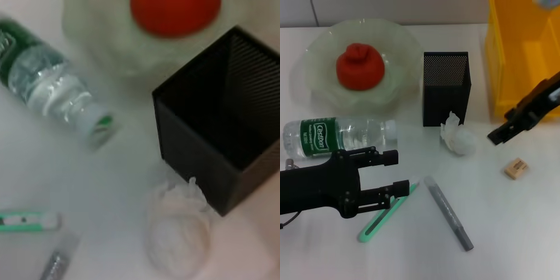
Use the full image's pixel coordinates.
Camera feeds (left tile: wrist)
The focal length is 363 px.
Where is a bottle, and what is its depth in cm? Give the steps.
Position in the image: (37, 84)
Endpoints: (22, 100), (62, 55)
Size in the image = sqrt((62 - 22)**2 + (100 - 55)**2) = 60 px
Physical size ~ 5.8 cm
Depth = focal length * physical size / size in the image = 363 * 5.8 / 60 = 35.1 cm
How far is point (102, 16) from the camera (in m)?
0.39
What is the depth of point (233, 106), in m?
0.30
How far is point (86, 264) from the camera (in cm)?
29.5
